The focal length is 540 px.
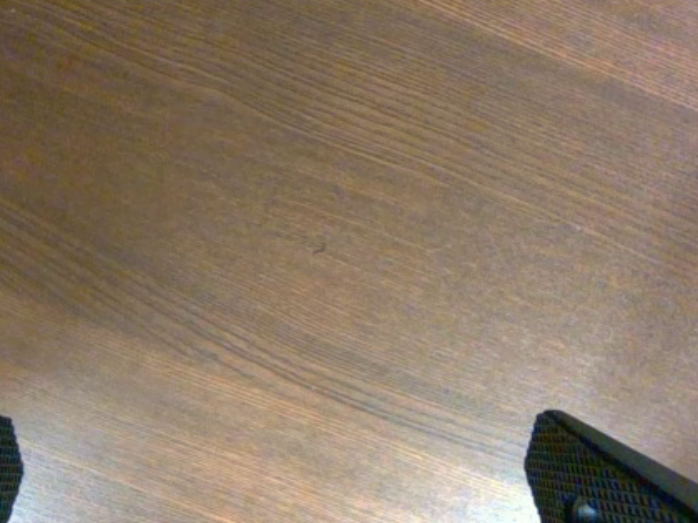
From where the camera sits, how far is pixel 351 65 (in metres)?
0.364

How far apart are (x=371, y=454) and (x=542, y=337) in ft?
0.464

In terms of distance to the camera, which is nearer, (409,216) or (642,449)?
(409,216)

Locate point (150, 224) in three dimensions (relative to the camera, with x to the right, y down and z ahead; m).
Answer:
(-0.135, -0.025, 0.354)

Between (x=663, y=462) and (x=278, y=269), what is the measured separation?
0.973ft

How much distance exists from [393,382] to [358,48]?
0.228 meters

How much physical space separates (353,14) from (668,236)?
26.2 centimetres

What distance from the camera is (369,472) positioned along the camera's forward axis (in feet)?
1.242

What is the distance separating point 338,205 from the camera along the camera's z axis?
36.8 centimetres

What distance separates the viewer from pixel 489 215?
0.379m

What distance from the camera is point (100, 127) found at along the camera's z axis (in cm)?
34.7

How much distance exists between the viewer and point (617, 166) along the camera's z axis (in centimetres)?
38.8

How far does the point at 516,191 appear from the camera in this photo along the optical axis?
0.381 metres

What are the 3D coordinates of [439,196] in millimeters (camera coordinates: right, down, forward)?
(60, -44, 375)

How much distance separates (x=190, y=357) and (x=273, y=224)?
4.24 inches

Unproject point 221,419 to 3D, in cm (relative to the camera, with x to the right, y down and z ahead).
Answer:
(-8.8, 10.9, 36.6)

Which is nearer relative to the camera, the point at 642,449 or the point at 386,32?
the point at 386,32

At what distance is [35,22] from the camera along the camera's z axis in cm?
33.9

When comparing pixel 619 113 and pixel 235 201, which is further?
pixel 619 113

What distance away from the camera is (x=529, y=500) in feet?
1.287

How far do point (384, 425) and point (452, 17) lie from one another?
0.922 feet
